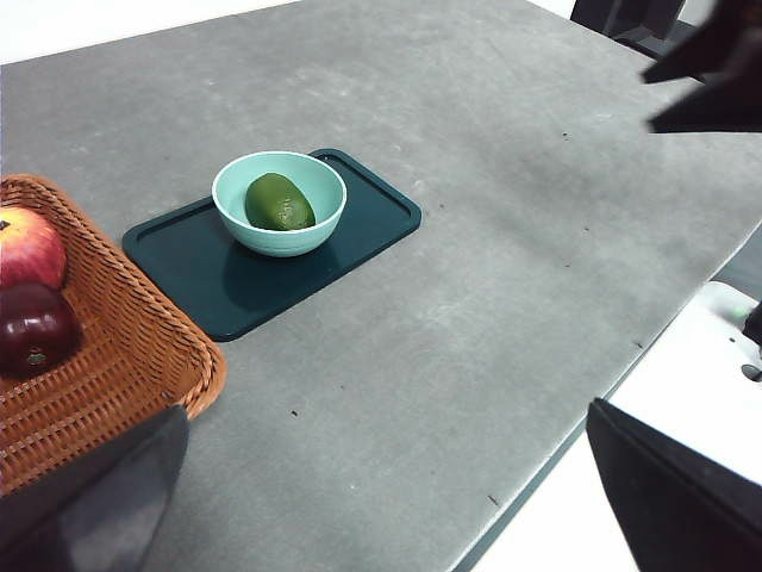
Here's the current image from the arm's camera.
**Question:** Give the vector from the gripper fingertips to the dark-green avocado in inches, in the camera frame with x right, y down, z forward.
**Answer:** (-4.1, -4.2, 15.0)

